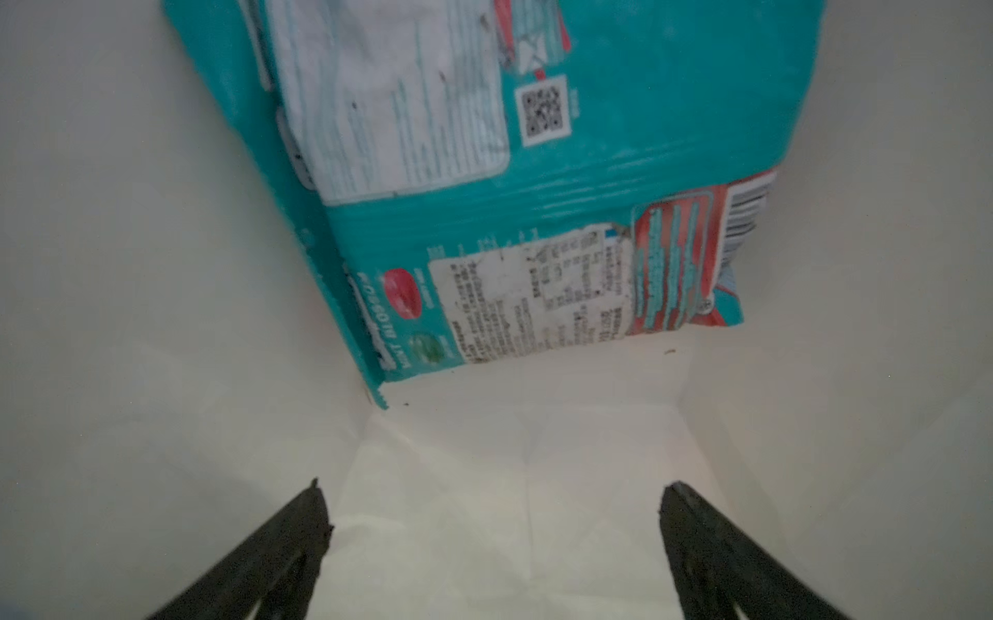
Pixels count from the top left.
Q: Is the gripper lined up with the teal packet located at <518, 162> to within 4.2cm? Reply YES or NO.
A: NO
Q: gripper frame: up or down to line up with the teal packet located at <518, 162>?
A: up
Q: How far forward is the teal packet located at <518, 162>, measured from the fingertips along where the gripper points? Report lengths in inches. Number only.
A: 1.3
